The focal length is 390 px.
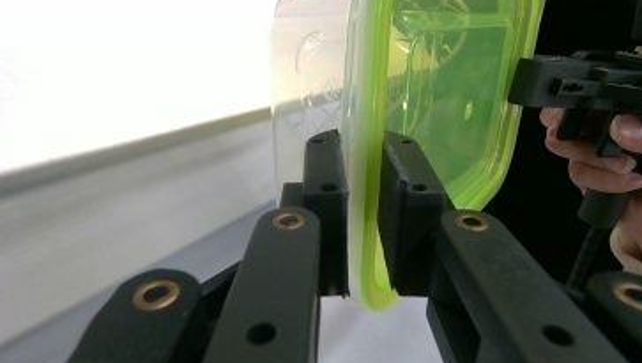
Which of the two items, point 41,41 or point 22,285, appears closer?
point 22,285

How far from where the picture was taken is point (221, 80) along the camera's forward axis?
0.465 metres

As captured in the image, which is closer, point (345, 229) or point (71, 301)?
point (345, 229)

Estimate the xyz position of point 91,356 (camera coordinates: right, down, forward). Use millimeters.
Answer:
(-28, 22, 48)

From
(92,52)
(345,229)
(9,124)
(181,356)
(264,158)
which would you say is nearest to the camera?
(181,356)

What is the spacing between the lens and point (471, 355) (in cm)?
6.7

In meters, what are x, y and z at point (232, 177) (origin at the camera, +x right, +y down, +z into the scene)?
(-0.092, -0.004, 0.403)

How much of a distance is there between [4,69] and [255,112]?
23.7 cm

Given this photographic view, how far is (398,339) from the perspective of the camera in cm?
42.5

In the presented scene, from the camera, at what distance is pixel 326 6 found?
13.1cm

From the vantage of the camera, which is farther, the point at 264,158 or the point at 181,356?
the point at 264,158

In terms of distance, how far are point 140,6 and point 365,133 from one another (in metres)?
0.395

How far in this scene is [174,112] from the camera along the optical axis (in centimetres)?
39.9

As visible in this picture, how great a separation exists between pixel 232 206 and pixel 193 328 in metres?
0.336

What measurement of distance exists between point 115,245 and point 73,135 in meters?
0.103

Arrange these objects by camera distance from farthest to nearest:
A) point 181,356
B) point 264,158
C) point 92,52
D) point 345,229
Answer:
point 264,158 → point 92,52 → point 345,229 → point 181,356

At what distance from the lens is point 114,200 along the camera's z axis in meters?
0.321

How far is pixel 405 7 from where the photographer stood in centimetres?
16.7

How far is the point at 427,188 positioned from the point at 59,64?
0.376 meters

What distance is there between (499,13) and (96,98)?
1.112ft

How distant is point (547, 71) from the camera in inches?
7.42

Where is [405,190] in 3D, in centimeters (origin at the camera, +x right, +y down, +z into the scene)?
(1.8, 0.2, 8.1)

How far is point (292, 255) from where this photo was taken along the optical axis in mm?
66
